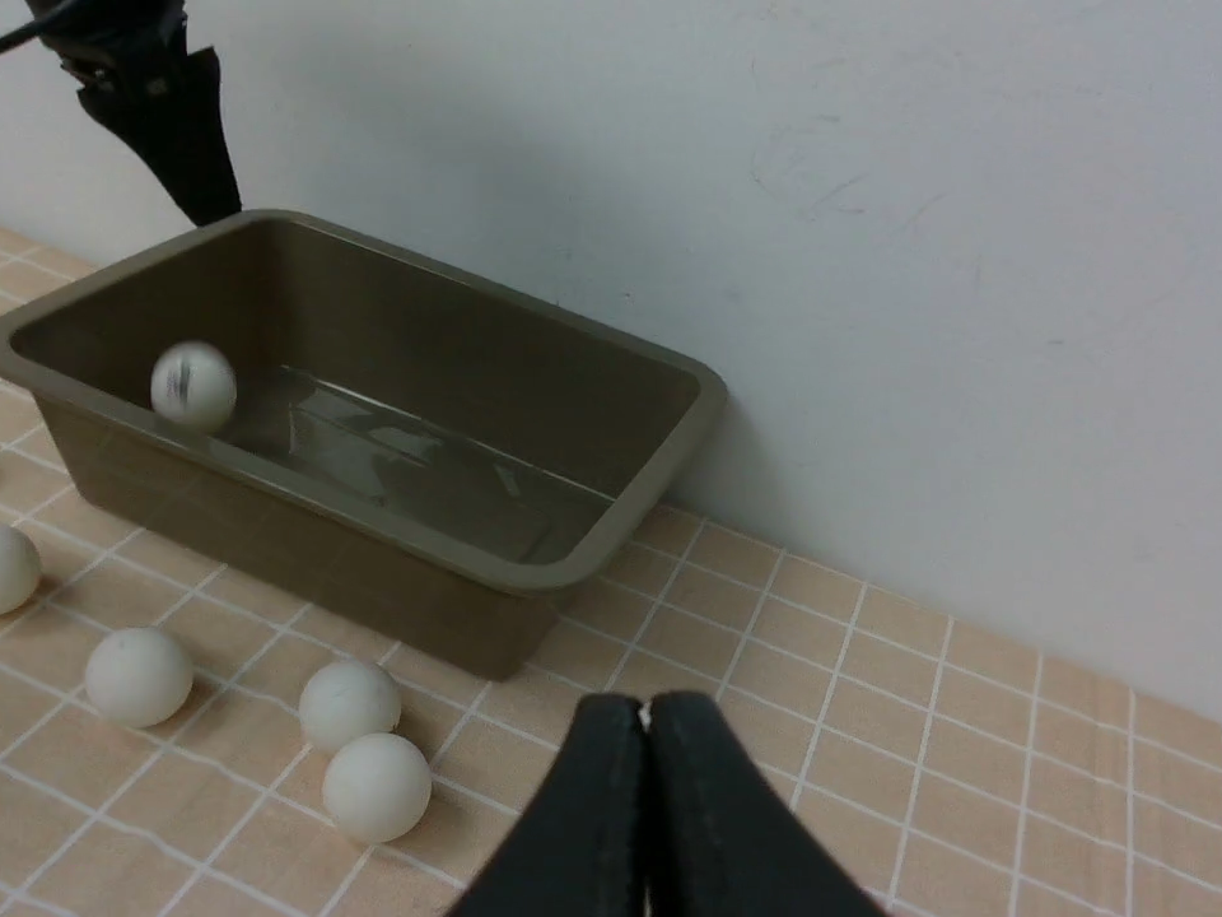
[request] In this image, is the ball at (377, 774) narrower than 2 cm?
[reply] No
